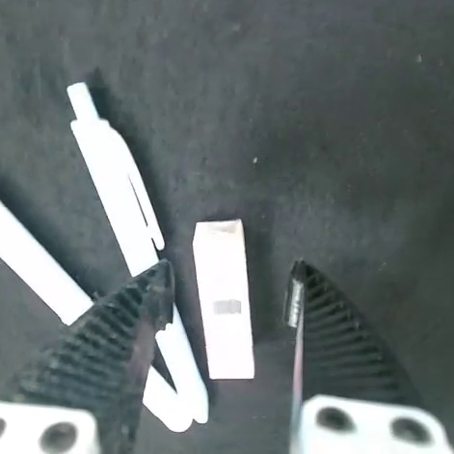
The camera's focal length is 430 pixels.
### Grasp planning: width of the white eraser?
1.6 cm

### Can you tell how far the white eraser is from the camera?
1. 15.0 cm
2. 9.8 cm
1

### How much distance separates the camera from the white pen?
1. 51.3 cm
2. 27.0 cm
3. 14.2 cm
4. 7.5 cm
3

